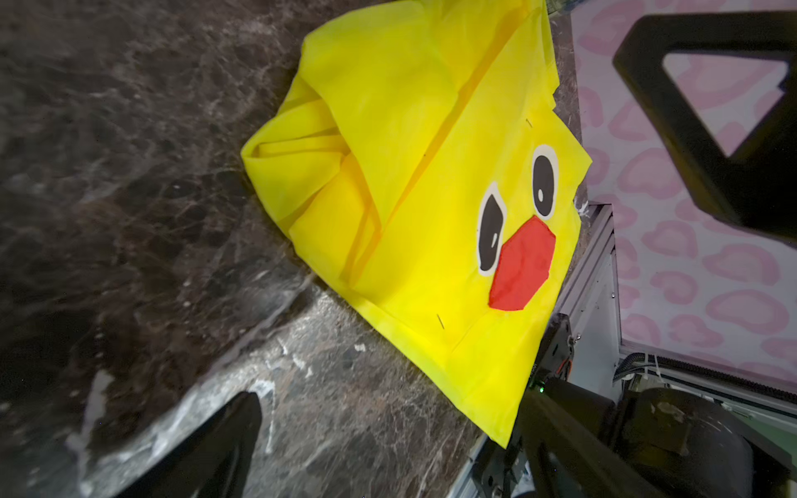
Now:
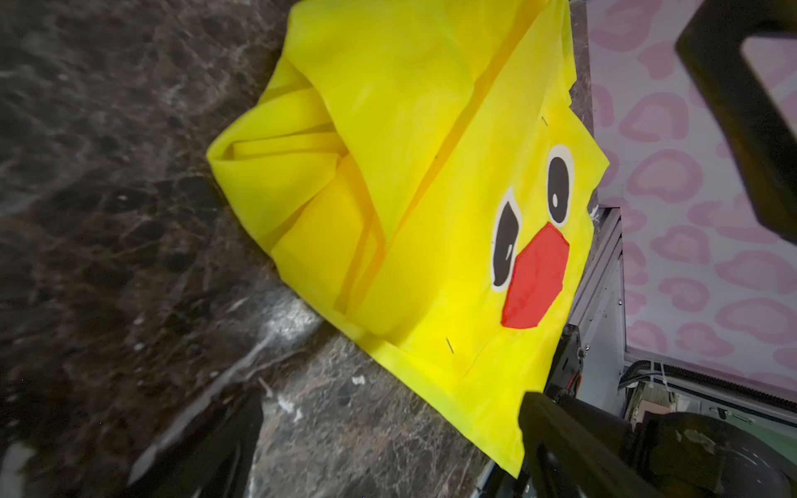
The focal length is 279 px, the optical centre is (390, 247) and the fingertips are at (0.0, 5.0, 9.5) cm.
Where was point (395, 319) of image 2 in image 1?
[389, 291]
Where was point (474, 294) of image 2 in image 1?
[461, 276]
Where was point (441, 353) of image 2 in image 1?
[433, 328]
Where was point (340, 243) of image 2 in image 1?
[344, 226]
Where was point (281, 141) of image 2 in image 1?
[296, 142]
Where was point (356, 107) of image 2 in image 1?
[357, 114]
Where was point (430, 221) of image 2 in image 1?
[418, 209]
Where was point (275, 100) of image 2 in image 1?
[292, 110]
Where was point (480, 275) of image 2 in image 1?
[467, 260]
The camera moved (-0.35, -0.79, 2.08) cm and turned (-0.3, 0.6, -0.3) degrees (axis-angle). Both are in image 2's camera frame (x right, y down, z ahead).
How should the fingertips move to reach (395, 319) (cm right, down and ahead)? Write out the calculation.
Same point in image 1: (389, 291)
Lens distortion: small
Without the rotation = (389, 291) rotated by (0.3, -0.6, 0.3) degrees = (386, 289)
Shift in y = 289 − 319 = -30 px
Pixels from centre = 289 − 247 = 42 px
Depth = (focal length × move down − pixels from centre × move ahead) ÷ shift = (279 × (-0.79) − 42 × 2.08) ÷ (-30) = (-220.41 − 87.36) ÷ (-30) = -307.77 ÷ (-30) = 10.3 cm
Right of the camera ≈ 0.2 cm
Down from the camera ≈ 2.4 cm
From the fingertips = (right, down, depth) − fingertips = (0.2, 2.4, 10.3) − (0.0, 5.0, 9.5) = (0.2, -2.6, 0.8) cm
Would the fingertips close on that exact spot? no
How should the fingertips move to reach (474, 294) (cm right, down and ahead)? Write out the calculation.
Same point in image 1: (461, 276)
Lens distortion: small
Without the rotation = (461, 276) rotated by (0.3, -0.6, 0.3) degrees = (458, 275)
Shift in y = 275 − 294 = -19 px
Pixels from centre = 275 − 247 = 28 px
Depth = (focal length × move down − pixels from centre × move ahead) ÷ shift = (279 × (-0.79) − 28 × 2.08) ÷ (-19) = (-220.41 − 58.24) ÷ (-19) = -278.65 ÷ (-19) = 14.7 cm
Right of the camera ≈ 4.4 cm
Down from the camera ≈ 2.3 cm
From the fingertips = (right, down, depth) − fingertips = (4.4, 2.3, 14.7) − (0.0, 5.0, 9.5) = (4.4, -2.7, 5.2) cm
Would the fingertips close on that exact spot? no
